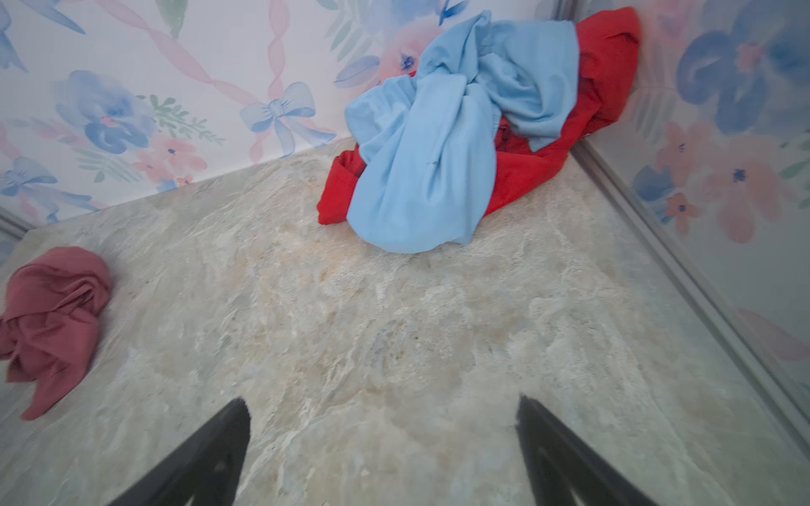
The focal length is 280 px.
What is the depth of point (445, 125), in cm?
34.4
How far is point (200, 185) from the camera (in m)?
0.591
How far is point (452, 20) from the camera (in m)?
0.460
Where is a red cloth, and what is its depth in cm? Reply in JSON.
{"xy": [57, 290], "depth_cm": 42.3}
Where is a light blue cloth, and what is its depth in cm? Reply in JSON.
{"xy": [423, 122], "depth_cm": 36.7}
